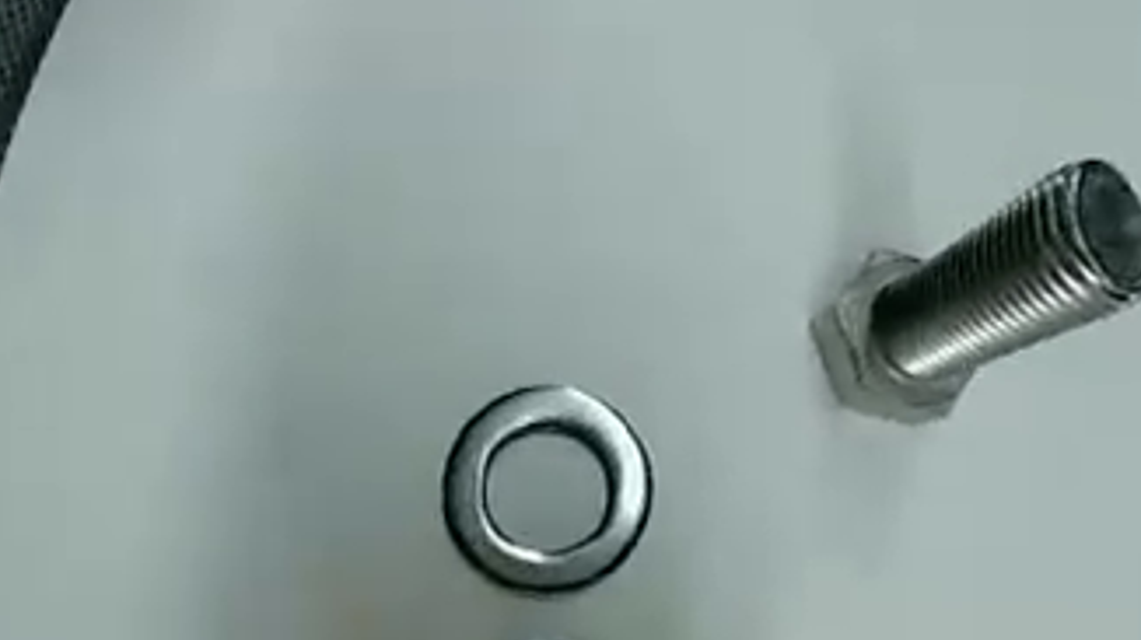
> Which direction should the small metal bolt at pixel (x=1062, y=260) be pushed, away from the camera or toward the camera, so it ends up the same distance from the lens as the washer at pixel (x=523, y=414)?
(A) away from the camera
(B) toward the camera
A
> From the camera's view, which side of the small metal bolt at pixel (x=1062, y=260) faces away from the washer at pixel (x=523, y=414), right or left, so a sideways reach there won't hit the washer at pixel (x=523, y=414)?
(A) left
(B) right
B
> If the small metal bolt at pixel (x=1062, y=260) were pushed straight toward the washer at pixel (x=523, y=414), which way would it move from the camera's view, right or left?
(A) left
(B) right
A
